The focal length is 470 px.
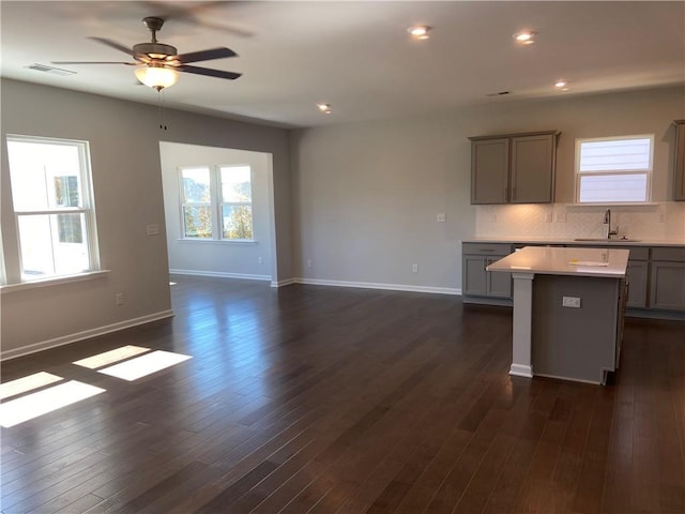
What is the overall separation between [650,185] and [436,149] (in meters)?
2.72

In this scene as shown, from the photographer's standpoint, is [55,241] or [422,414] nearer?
[422,414]

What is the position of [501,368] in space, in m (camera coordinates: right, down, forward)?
(1.31, 0.92, 3.90)

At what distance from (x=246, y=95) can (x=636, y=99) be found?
15.0 ft

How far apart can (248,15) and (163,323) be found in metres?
3.86

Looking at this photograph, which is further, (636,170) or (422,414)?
(636,170)

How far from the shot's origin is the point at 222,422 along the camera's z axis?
3061 mm

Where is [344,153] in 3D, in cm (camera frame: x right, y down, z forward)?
(3, -167, 763)

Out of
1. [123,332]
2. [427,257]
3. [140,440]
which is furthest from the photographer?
[427,257]

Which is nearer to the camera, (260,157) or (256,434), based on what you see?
(256,434)

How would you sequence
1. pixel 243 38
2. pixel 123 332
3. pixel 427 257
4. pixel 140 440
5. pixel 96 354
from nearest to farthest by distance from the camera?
1. pixel 140 440
2. pixel 243 38
3. pixel 96 354
4. pixel 123 332
5. pixel 427 257

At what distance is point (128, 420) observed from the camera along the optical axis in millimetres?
3115

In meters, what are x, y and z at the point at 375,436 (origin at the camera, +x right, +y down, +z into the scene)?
(0.20, 1.08, 2.85)

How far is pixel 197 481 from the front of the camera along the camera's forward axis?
7.92 ft

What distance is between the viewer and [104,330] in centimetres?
526

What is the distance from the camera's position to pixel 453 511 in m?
2.14

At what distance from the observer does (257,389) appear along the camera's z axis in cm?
359

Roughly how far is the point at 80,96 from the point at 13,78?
658 mm

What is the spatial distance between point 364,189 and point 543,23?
4458 mm

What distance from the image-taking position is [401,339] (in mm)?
4773

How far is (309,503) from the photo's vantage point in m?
2.22

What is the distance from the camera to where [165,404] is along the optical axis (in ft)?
11.0

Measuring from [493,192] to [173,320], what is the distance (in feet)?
14.4
